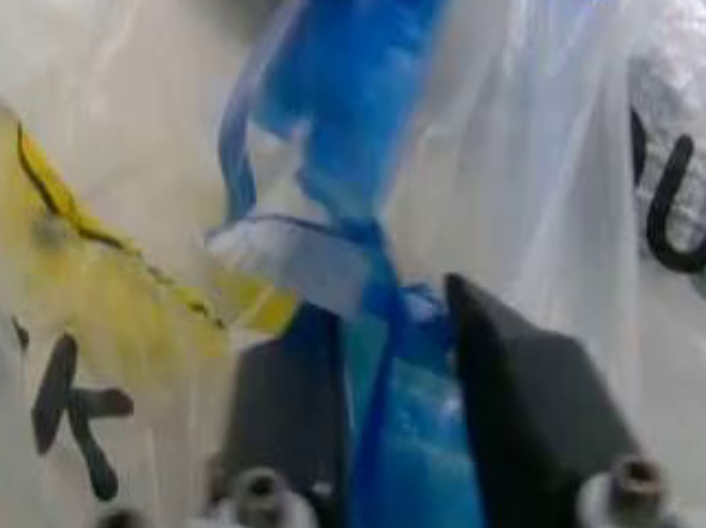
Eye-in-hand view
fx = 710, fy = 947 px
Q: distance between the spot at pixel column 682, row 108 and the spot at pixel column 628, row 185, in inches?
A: 0.9 in.
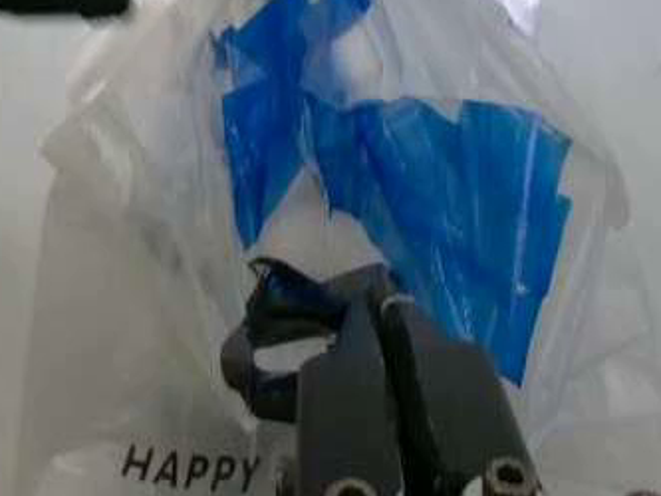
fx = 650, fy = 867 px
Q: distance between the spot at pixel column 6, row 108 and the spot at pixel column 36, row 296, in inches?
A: 4.5 in.
